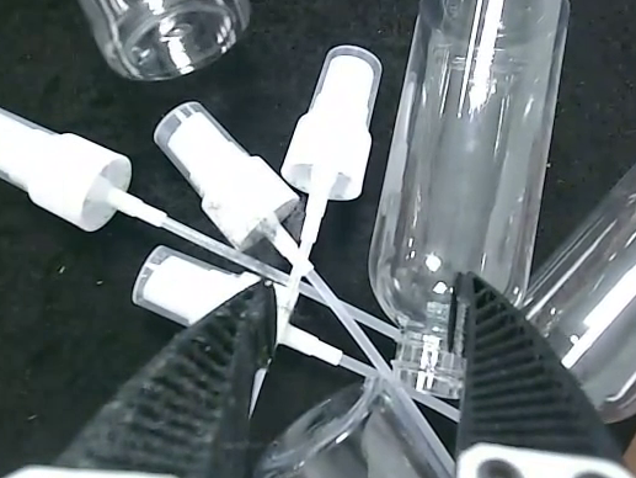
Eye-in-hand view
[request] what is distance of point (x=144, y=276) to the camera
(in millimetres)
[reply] 169 mm.
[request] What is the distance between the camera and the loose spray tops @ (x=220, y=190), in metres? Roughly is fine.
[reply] 0.17 m.
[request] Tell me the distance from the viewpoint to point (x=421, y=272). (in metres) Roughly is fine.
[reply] 0.15 m.
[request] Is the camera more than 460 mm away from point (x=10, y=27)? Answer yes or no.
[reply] No.
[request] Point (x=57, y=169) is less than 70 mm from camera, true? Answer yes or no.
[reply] No.
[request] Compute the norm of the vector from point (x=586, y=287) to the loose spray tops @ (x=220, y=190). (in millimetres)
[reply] 114 mm.
